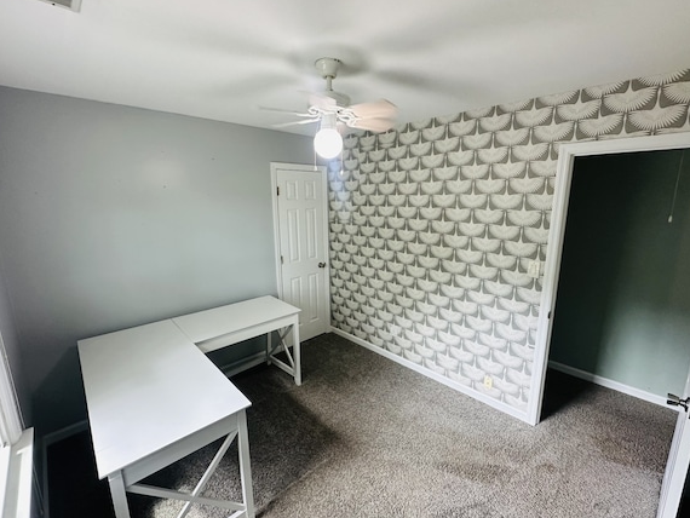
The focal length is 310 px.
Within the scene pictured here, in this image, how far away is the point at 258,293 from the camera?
126 inches

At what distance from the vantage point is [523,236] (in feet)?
7.20

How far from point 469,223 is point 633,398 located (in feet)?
6.99

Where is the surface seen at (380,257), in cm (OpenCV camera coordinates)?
(38, -2, 322)

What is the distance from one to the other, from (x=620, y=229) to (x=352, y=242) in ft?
8.07

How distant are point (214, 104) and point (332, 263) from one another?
206cm

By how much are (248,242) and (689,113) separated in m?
3.18

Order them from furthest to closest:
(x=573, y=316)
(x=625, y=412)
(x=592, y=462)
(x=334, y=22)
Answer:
(x=573, y=316) → (x=625, y=412) → (x=592, y=462) → (x=334, y=22)

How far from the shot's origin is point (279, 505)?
5.84 feet

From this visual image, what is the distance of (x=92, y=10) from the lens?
1.14m

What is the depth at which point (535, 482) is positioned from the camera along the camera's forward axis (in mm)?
1861

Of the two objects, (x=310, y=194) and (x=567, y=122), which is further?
(x=310, y=194)

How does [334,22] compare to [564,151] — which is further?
[564,151]

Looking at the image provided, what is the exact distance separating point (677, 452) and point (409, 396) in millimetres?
1727

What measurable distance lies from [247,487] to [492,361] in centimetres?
195

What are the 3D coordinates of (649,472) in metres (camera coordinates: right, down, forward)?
(1.92, 1.34, 1.89)

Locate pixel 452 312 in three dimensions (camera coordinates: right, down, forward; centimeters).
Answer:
(95, 47, 271)

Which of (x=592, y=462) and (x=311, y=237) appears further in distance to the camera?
(x=311, y=237)

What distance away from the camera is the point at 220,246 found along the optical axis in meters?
2.88

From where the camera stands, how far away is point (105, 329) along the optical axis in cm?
236

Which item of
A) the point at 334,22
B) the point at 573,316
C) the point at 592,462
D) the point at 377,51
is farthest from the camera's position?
the point at 573,316

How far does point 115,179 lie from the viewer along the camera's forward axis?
2278 mm

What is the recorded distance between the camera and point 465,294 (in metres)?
2.59
